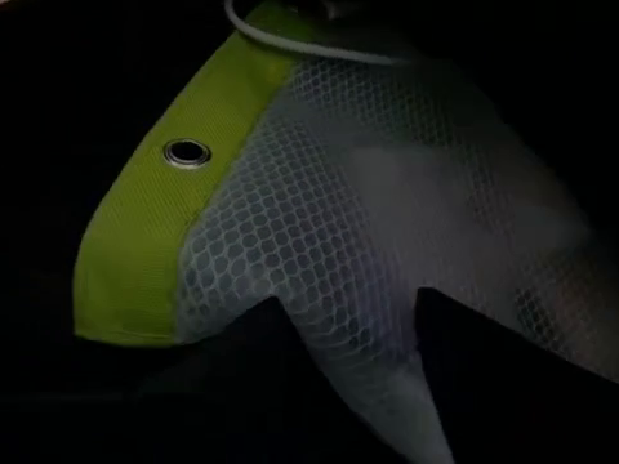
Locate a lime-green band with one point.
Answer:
[159, 221]

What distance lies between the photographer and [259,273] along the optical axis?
0.316ft

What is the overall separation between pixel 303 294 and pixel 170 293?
3.1cm

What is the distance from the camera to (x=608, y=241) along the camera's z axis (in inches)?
5.08

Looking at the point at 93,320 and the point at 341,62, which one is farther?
the point at 341,62

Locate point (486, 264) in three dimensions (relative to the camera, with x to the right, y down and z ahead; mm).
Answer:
(49, 9, 115)

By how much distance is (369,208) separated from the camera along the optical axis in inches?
4.32

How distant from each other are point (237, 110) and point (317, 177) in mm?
33

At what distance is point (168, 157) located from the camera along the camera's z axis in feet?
0.367

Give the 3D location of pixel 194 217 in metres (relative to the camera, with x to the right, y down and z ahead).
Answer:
(-0.028, -0.004, 0.102)

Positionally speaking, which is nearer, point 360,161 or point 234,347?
point 234,347

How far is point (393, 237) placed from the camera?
10.8 centimetres

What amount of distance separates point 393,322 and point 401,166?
4.6cm

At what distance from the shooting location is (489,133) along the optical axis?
0.135 m

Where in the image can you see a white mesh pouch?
(386, 205)

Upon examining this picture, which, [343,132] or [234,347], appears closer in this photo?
[234,347]

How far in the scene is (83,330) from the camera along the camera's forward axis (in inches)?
3.93

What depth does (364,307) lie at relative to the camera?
0.320ft

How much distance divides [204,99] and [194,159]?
0.022 meters
